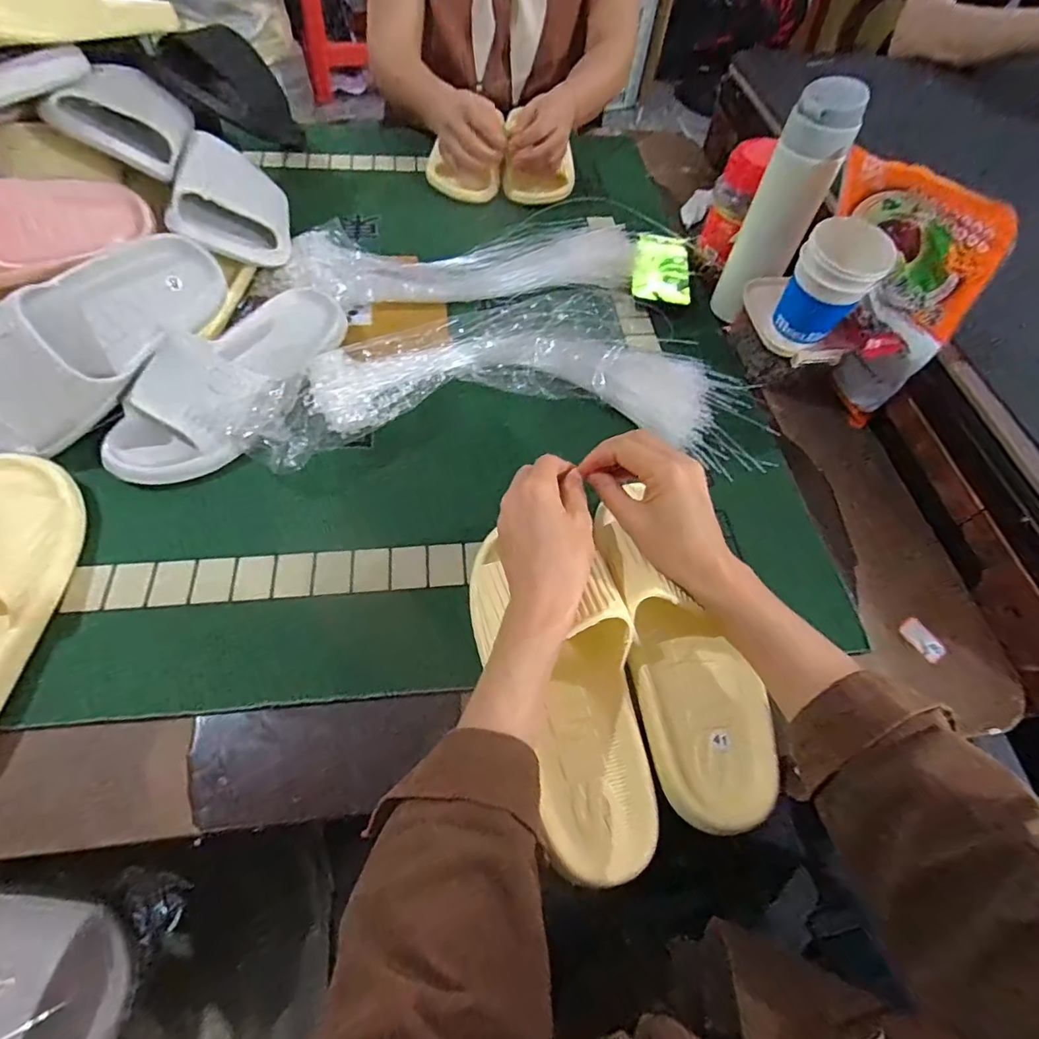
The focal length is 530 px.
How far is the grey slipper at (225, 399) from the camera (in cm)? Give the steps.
Edges: (303, 288), (127, 483)
Actual span parallel to the image plane ≈ 24.8 cm
Span in pixels = √((303 − 127)² + (483 − 288)²) = 263 px
Distance = focal length × actual span / span in pixels = 530 × 24.8 / 263 = 50.0 cm
